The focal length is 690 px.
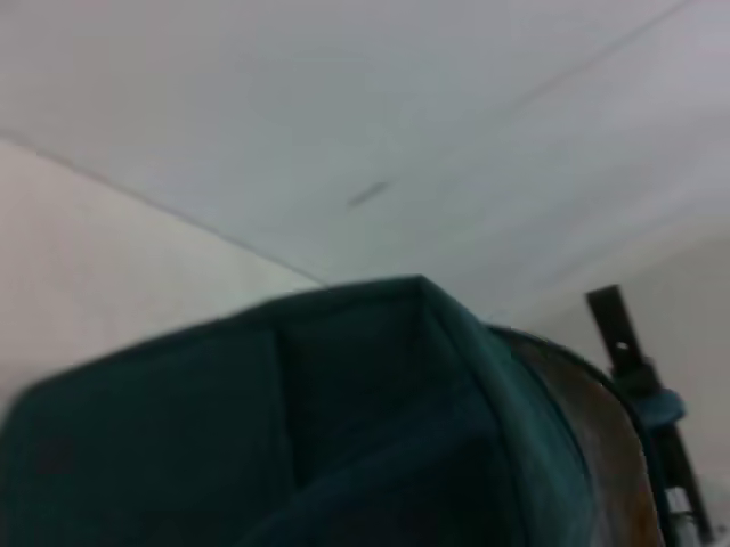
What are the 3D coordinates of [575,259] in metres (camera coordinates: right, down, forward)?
(0.363, -0.029, 1.164)

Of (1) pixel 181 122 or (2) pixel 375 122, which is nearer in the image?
(1) pixel 181 122

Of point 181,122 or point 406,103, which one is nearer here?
point 181,122

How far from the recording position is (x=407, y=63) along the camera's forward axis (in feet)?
1.613

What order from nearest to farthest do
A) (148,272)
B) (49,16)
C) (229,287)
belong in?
(49,16) < (148,272) < (229,287)

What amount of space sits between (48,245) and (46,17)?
12.3 cm

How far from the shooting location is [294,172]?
0.565 metres

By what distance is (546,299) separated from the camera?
1.352m

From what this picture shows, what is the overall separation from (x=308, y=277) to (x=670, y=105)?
0.428 meters

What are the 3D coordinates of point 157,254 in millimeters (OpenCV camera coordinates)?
(-144, -16, 503)

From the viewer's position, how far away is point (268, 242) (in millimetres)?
660

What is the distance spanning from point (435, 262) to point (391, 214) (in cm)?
20.6

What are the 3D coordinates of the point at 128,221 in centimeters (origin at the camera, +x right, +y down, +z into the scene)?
(-16.1, -3.9, 48.9)

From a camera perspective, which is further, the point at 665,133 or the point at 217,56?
the point at 665,133

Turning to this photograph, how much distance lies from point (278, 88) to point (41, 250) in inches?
7.12

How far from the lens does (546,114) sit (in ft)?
2.120

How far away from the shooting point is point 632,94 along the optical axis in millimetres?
680

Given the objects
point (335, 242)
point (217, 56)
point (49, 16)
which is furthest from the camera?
point (335, 242)

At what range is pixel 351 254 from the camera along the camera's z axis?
0.770m

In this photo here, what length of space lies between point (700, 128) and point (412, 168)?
422 mm

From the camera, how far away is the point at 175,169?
499 mm

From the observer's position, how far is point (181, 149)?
1.578ft

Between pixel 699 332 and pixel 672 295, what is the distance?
9.1cm
